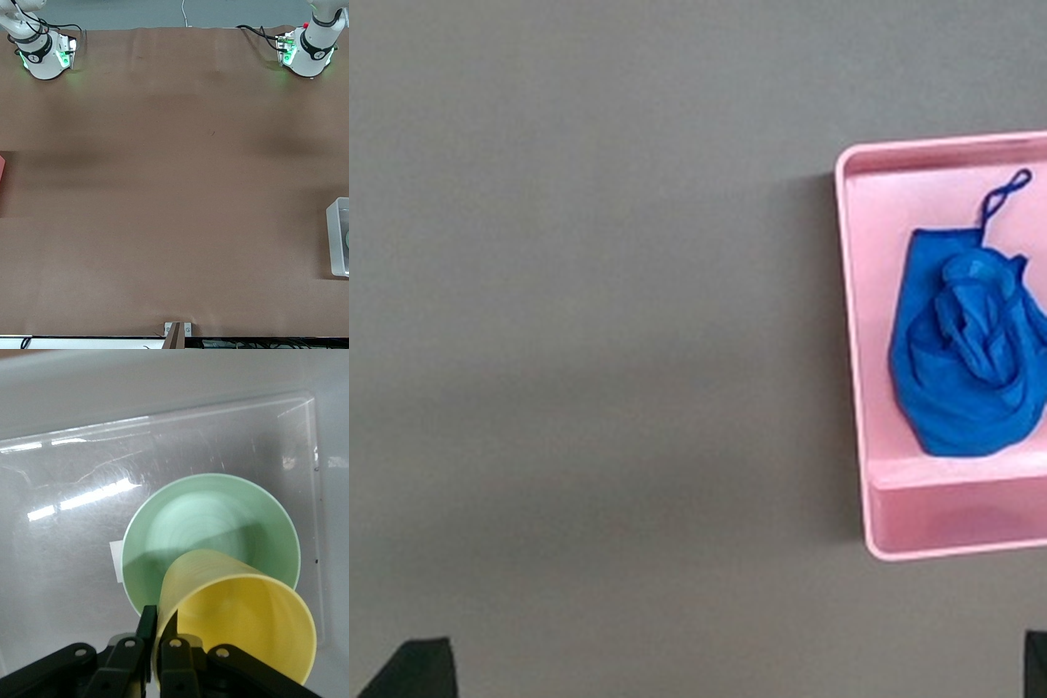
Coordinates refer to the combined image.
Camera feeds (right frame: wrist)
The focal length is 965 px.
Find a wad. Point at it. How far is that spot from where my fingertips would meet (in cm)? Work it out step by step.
Where the fingertips would meet: pixel (740, 651), depth ≈ 16.4 cm
Wad: pixel (978, 349), depth ≈ 59.8 cm
Forward = object depth - fingertip depth = 59.8 - 16.4 = 43.4 cm
Right of the fingertips ≈ 11.9 cm
Down from the fingertips ≈ -3.1 cm
Distance = √(forward² + right² + down²) = √(43.4² + 11.9² + (-3.1)²) = 45.1 cm
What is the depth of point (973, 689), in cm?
67.9
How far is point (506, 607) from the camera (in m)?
0.666
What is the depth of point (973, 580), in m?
0.670
